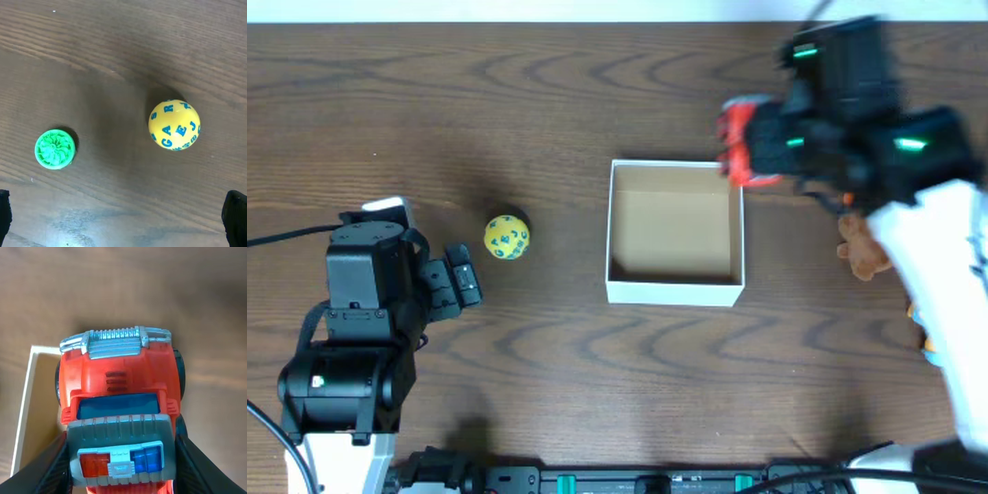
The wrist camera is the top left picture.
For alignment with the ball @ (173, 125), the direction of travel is right.
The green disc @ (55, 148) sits 8.1 in from the gripper's fingertips.
